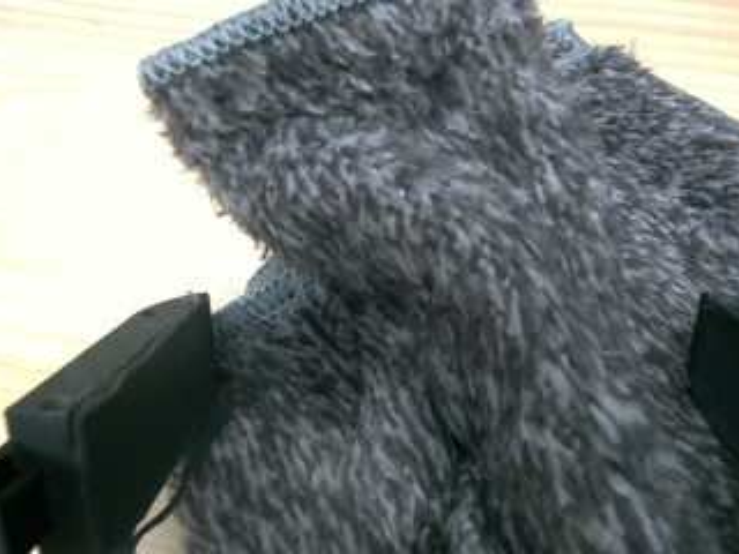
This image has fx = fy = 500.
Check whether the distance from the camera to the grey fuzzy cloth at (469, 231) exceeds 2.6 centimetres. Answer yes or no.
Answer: Yes
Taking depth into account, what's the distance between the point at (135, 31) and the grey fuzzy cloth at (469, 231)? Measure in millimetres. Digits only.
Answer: 155
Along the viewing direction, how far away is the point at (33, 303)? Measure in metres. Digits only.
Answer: 0.117
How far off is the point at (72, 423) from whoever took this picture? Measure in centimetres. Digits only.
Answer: 5.6
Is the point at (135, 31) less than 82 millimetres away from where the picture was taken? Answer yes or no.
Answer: No
